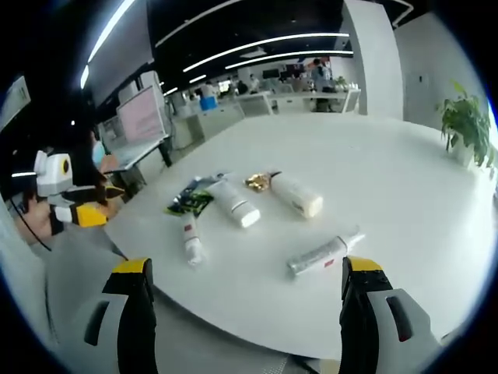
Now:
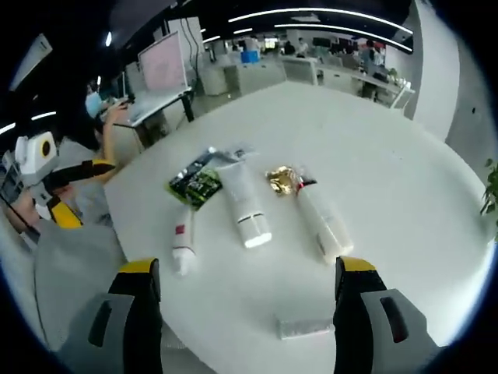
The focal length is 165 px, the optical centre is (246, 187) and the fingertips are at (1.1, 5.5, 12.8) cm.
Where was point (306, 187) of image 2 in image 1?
[274, 176]
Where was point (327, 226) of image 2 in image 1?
[297, 192]
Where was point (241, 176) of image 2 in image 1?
[225, 187]
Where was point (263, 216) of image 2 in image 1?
[249, 203]
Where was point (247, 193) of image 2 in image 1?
[233, 193]
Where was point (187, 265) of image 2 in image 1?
[199, 252]
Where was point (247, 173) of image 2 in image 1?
[229, 185]
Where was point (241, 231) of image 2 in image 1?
[235, 217]
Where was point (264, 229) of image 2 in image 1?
[253, 209]
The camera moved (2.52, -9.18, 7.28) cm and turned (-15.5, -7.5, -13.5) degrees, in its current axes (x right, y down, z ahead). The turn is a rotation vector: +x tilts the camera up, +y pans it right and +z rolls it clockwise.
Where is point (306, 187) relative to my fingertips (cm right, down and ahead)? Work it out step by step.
In image 1: (274, 176)
Lens distortion: small
Corrected for the turn = (274, 176) rotated by (15.5, 7.5, 13.5) degrees = (306, 139)
Parallax in y = 139 − 187 = -48 px
Pixels from centre = 139 − 187 = -48 px
Depth = (focal length × move down − pixels from centre × move ahead) ÷ parallax = (165 × (-9.18) − (-48) × 7.28) ÷ (-48) = (-1514.7 − (-349.44)) ÷ (-48) = -1165.26 ÷ (-48) = 24.3 cm
Right of the camera ≈ 9.2 cm
Down from the camera ≈ -0.1 cm
Offset = (right, down, depth) − fingertips = (9.2, -0.1, 24.3) − (1.1, 5.5, 12.8) = (8.1, -5.6, 11.5) cm
Between the fingers? no
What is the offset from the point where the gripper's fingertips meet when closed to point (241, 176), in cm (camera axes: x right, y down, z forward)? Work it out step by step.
In image 1: (225, 187)
Lens distortion: small
Corrected for the turn = (225, 187) rotated by (15.5, 7.5, 13.5) degrees = (252, 139)
Parallax in y = 139 − 176 = -37 px
Pixels from centre = 139 − 187 = -48 px
Depth = (focal length × move down − pixels from centre × move ahead) ÷ parallax = (165 × (-9.18) − (-48) × 7.28) ÷ (-37) = (-1514.7 − (-349.44)) ÷ (-37) = -1165.26 ÷ (-37) = 31.5 cm
Right of the camera = (x − centre x) × depth ÷ focal length = (241 − 246) × 31.5 ÷ 165 = -1.0 cm
Down from the camera = (y − centre y) × depth ÷ focal length = (176 − 187) × 31.5 ÷ 165 = -2.1 cm
Offset = (right, down, depth) − fingertips = (-1.0, -2.1, 31.5) − (1.1, 5.5, 12.8) = (-2.1, -7.6, 18.7) cm
Between the fingers? no
